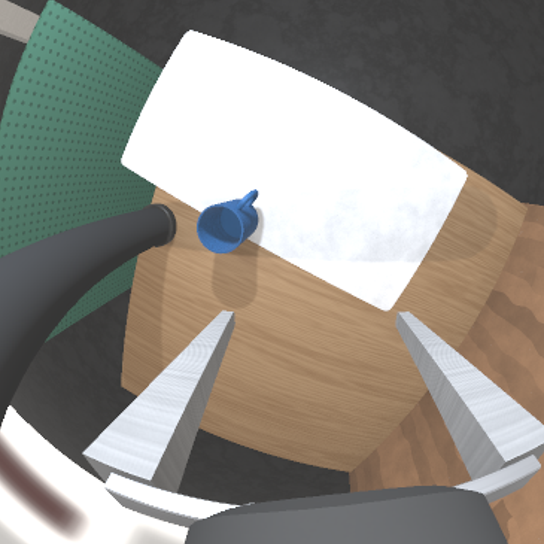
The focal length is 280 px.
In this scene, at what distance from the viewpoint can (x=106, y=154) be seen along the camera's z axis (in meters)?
0.69

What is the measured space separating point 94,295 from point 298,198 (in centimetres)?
91.7

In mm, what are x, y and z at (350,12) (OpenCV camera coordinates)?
(341, -1185, 850)

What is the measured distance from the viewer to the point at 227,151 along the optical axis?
48.8cm

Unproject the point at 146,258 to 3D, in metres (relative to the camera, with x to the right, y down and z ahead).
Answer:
(-0.281, -0.022, 0.589)

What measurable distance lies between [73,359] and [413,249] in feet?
8.05

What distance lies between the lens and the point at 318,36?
0.92m

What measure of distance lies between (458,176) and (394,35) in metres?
1.01

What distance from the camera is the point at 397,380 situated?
596mm

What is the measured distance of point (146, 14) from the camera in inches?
38.10

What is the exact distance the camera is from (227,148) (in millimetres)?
486

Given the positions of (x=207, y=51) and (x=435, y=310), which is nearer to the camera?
(x=207, y=51)

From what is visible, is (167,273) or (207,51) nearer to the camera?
(207,51)

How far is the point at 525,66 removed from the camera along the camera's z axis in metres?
0.73

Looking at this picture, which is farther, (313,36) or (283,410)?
(313,36)

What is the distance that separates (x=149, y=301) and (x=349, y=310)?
45.0 cm

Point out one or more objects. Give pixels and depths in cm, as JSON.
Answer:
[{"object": "mug", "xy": [227, 224], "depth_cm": 52.8}]

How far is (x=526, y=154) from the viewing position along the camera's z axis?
91.1 cm
